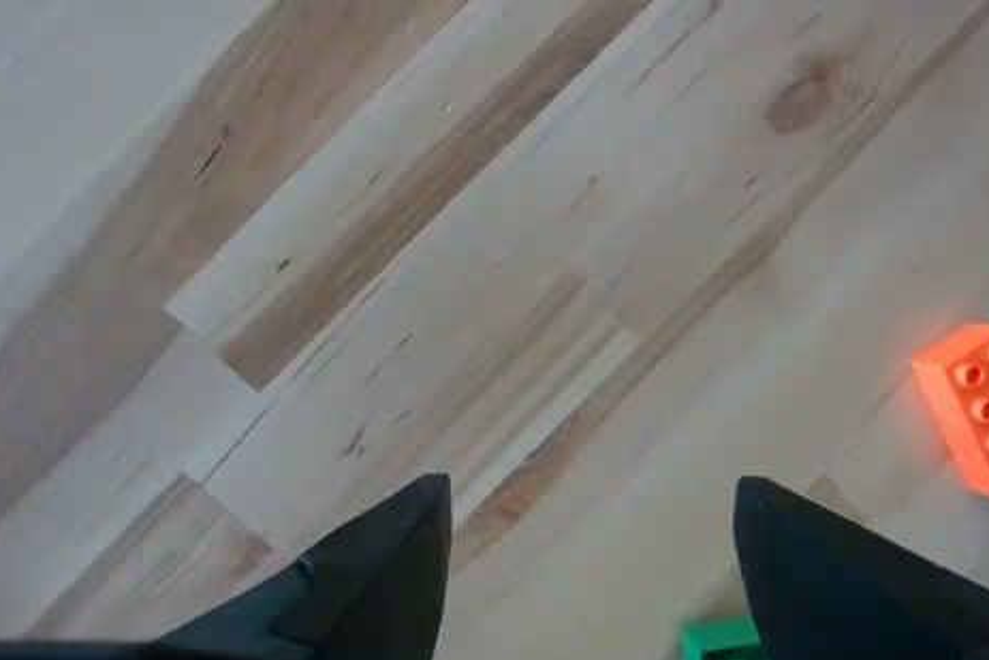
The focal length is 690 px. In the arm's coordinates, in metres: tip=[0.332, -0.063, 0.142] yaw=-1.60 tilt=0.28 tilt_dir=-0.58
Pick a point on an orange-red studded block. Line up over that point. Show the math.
Orange-red studded block: pixel (975, 381)
Where the gripper would land: (508, 394)
Offset right in the picture ≈ 0.180 m
Offset up in the picture ≈ 0.004 m
Picture right, in the arm's axes = (cos(yaw), sin(yaw)) = (cos(-1.60), sin(-1.60)) = (-0.029, -1.000)
Picture up, in the arm's axes = (-sin(yaw), cos(yaw)) = (1.000, -0.029)
Move = offset right × picture right + offset up × picture up = 0.180 × (-0.029, -1.000) + 0.004 × (1.000, -0.029) = (-0.001, -0.180) m
New position = tip + move = (0.332, -0.063) + (-0.001, -0.180) = (0.331, -0.243) m
Distance to move = √((-0.001)² + (-0.180)²) = 0.180 m
Lined up to begin with (within 0.02 m)? 0.180 ≥ 0.02, so no
